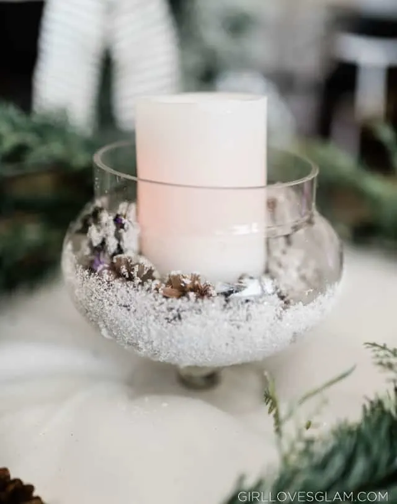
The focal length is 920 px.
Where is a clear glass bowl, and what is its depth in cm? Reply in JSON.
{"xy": [201, 263], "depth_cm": 53.7}
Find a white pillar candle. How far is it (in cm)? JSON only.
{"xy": [203, 184], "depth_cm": 54.3}
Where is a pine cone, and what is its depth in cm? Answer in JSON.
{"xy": [187, 286], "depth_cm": 51.9}
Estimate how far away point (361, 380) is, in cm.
58.8
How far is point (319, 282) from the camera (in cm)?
56.1
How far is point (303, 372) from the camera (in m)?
0.605
